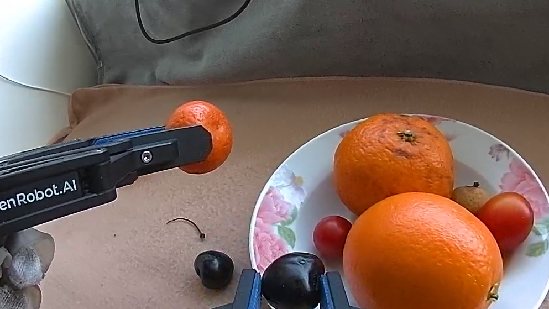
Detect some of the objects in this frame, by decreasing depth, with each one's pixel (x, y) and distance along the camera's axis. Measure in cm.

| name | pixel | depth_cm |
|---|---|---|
| red cherry tomato | [330, 234] | 19.1 |
| large orange | [385, 155] | 17.3 |
| red cherry tomato | [508, 216] | 14.8 |

